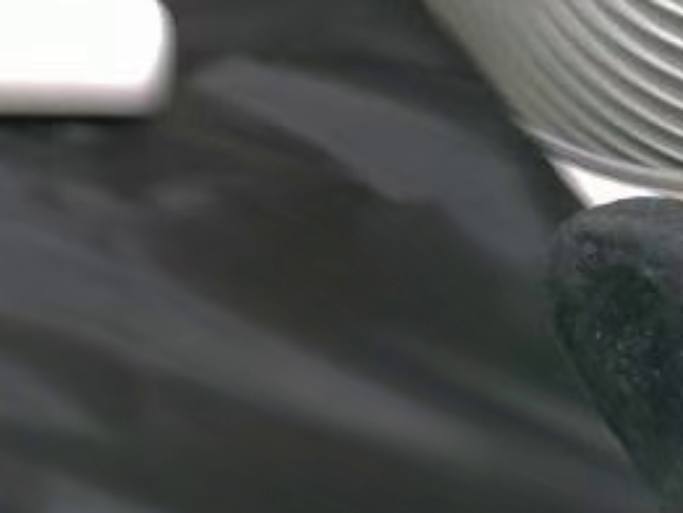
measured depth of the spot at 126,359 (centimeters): 17
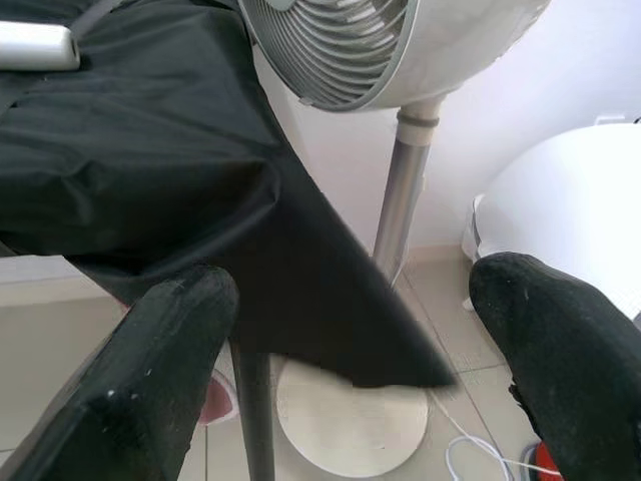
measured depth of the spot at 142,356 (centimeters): 6
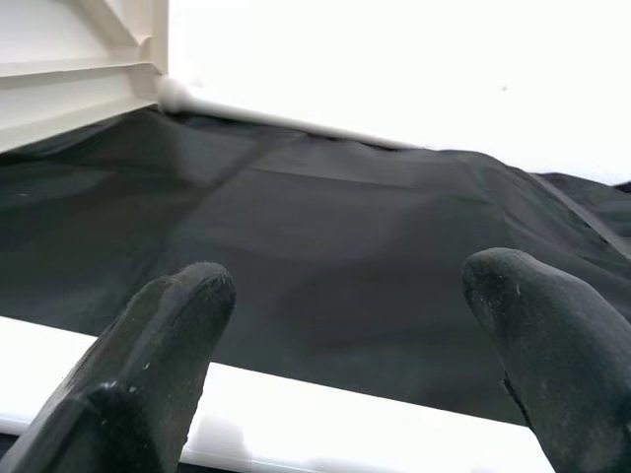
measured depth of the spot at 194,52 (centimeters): 58
